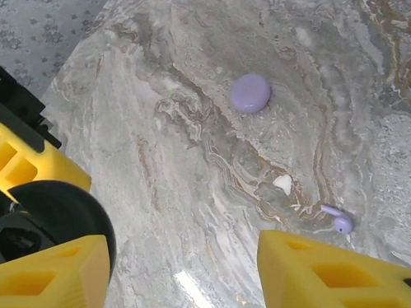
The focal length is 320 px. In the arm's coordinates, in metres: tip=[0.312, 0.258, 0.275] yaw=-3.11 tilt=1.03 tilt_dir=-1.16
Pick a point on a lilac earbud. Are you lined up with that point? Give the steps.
Lilac earbud: at (338, 220)
Going straight down, the gripper lands at: (335, 273)
Gap right in the image ≈ 0.014 m
Gap up in the image ≈ 0.044 m
Image right, in the arm's axes = (cos(yaw), sin(yaw)) = (cos(-3.11), sin(-3.11)) = (-1.000, -0.032)
Image up, in the arm's axes = (-sin(yaw), cos(yaw)) = (0.032, -1.000)
Move = gap right · image right + gap up · image up = 0.014 · (-1.000, -0.032) + 0.044 · (0.032, -1.000) = (-0.013, -0.044) m
Target = tip + move = (0.312, 0.258) + (-0.013, -0.044) = (0.299, 0.214) m
Distance to move = √((-0.013)² + (-0.044)²) = 0.046 m
Lined up (within 0.02 m)? 0.046 ≥ 0.02, so no
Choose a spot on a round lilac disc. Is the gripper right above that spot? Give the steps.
Round lilac disc: at (250, 91)
Going straight down, the gripper lands at: (335, 273)
Gap right in the image ≈ -0.047 m
Gap up in the image ≈ 0.198 m
Image right, in the arm's axes = (cos(yaw), sin(yaw)) = (cos(-3.11), sin(-3.11)) = (-1.000, -0.032)
Image up, in the arm's axes = (-sin(yaw), cos(yaw)) = (0.032, -1.000)
Move = gap right · image right + gap up · image up = -0.047 · (-1.000, -0.032) + 0.198 · (0.032, -1.000) = (0.053, -0.196) m
Target = tip + move = (0.312, 0.258) + (0.053, -0.196) = (0.365, 0.062) m
Distance to move = √(0.053² + (-0.196)²) = 0.203 m
Lined up (within 0.02 m)? 0.203 ≥ 0.02, so no
